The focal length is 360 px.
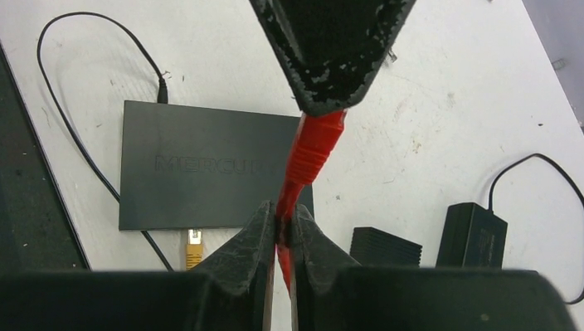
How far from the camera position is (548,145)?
1.744ft

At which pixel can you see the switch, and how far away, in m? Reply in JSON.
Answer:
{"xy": [189, 170], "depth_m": 0.283}

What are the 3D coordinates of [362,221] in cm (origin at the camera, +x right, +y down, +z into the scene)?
(7.2, 5.8, 36.9)

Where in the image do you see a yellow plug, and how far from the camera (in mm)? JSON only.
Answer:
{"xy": [192, 247], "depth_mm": 279}

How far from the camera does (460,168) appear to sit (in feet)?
1.46

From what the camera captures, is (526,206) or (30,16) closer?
(30,16)

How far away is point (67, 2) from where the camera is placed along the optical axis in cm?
29.6

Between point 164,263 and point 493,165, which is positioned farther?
point 493,165

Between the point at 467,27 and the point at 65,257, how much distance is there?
1.814 feet

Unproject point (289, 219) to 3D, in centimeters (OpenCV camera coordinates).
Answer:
(-0.1, 1.8, 12.2)

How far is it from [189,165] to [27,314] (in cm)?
26.0

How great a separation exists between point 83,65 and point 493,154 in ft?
1.58

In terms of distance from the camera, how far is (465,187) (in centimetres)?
44.1

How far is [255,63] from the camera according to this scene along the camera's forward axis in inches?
14.04

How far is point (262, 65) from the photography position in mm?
360

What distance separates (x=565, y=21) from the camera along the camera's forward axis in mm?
580

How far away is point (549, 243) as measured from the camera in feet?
1.59

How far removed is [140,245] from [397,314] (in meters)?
0.28
